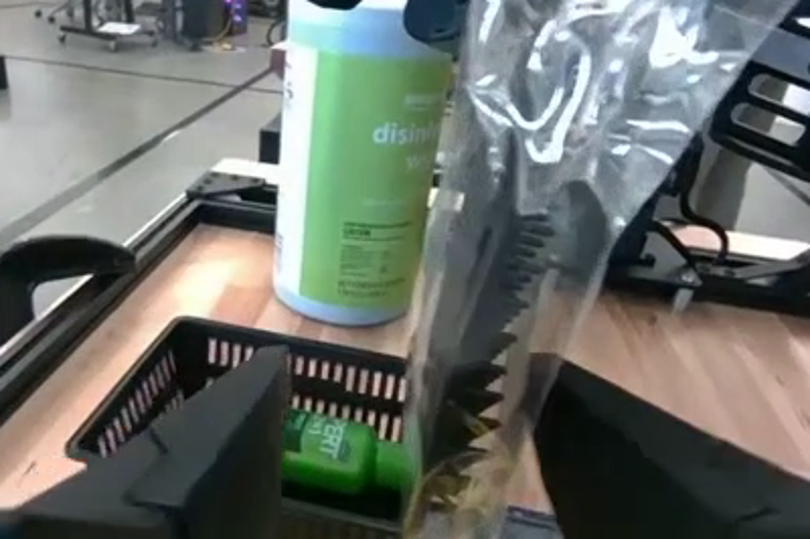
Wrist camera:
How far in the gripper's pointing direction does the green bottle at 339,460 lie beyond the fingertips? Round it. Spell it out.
six inches

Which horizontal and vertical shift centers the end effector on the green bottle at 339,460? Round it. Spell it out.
left one inch / down five inches

